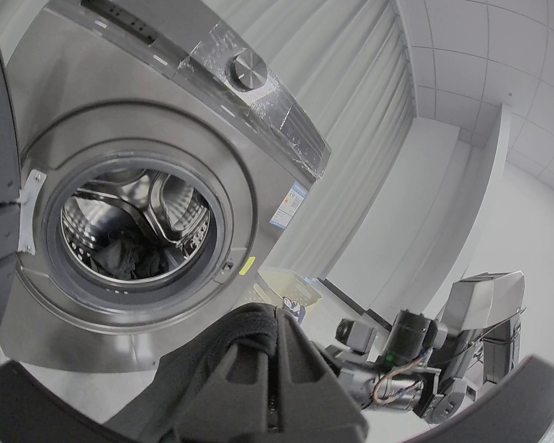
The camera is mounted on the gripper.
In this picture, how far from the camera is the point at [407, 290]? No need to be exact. 205cm
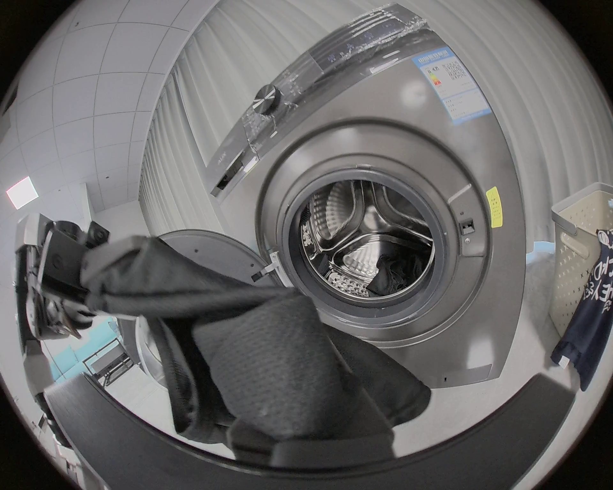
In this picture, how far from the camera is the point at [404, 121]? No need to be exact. 17cm
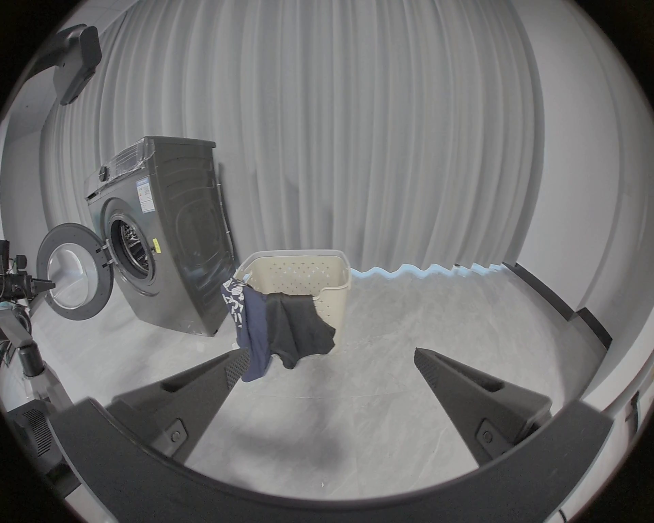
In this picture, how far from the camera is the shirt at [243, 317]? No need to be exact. 47cm
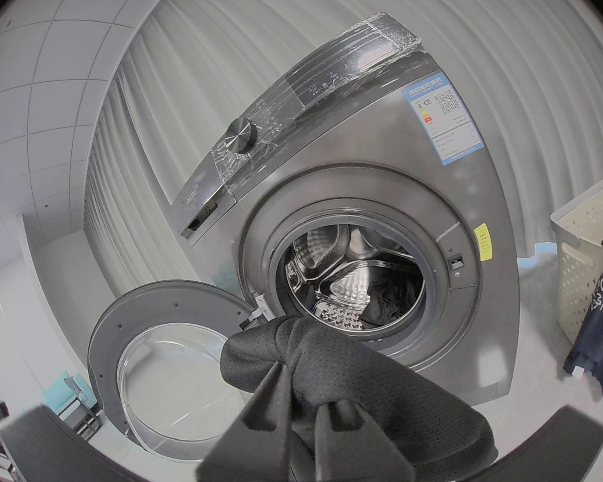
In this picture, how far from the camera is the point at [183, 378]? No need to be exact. 28cm
